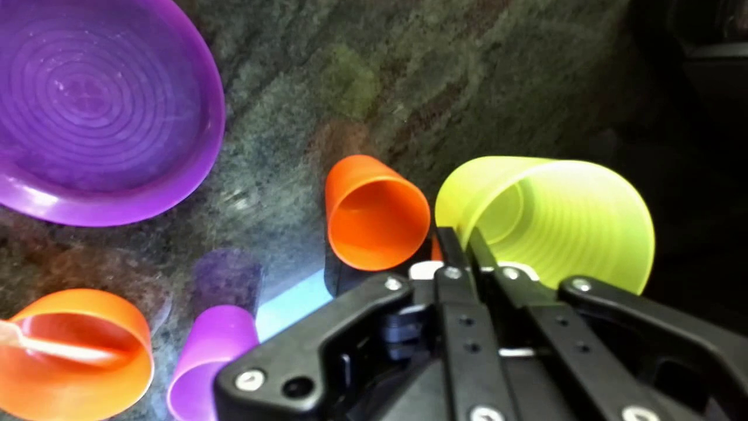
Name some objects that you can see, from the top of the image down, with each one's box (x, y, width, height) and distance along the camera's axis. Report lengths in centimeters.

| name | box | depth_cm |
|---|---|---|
| purple plate | [0, 0, 226, 226] | 30.6 |
| orange plastic cup | [325, 155, 106, 116] | 36.5 |
| orange plastic cup | [0, 289, 154, 132] | 36.0 |
| purple plastic cup | [167, 305, 92, 116] | 35.3 |

